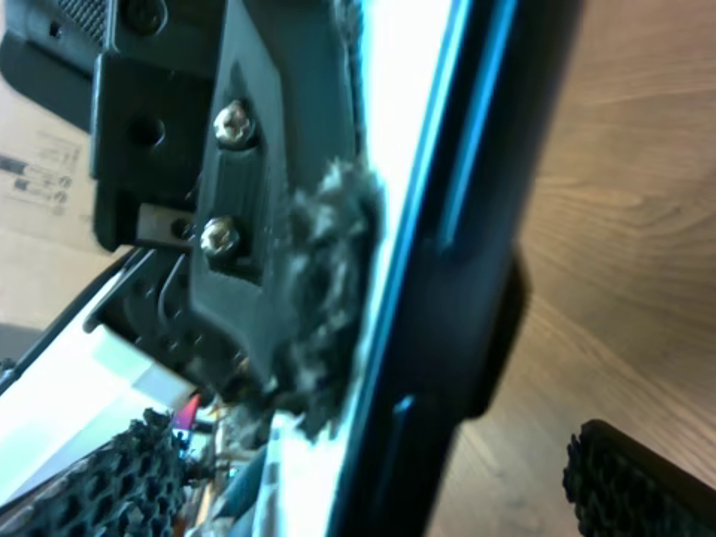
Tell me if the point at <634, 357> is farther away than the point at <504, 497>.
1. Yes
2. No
2
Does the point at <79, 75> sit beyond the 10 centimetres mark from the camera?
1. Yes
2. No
1
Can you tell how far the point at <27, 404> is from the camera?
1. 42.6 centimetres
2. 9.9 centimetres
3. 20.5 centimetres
3
